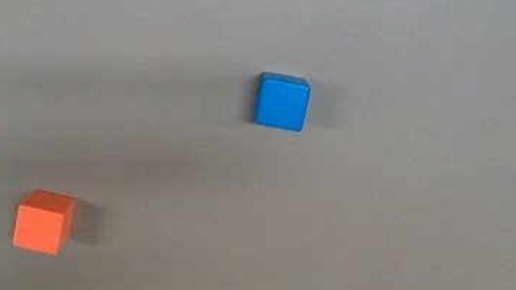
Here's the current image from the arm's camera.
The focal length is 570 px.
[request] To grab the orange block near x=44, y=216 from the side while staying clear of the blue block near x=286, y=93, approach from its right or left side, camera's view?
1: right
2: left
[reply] 2: left
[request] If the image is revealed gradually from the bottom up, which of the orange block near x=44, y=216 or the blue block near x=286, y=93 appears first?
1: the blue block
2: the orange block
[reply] 2: the orange block
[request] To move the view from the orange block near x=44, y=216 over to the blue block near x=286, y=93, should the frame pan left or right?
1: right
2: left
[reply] 1: right
